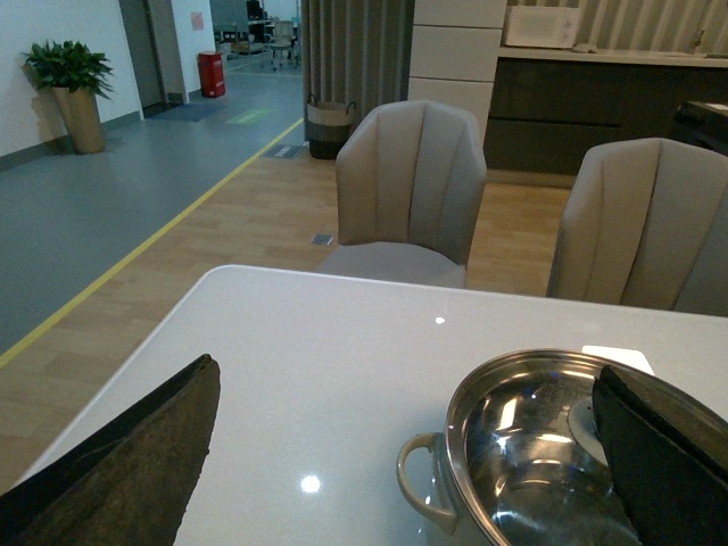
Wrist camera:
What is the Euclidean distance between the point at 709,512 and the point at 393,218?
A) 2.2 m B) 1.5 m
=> B
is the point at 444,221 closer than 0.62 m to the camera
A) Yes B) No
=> B
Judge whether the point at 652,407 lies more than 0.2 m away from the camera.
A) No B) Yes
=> A
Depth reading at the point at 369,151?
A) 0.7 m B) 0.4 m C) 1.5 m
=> C
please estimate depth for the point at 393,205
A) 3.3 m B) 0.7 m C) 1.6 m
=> C
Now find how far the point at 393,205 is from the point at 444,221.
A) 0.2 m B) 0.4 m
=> A
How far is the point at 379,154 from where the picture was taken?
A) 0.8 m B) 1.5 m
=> B
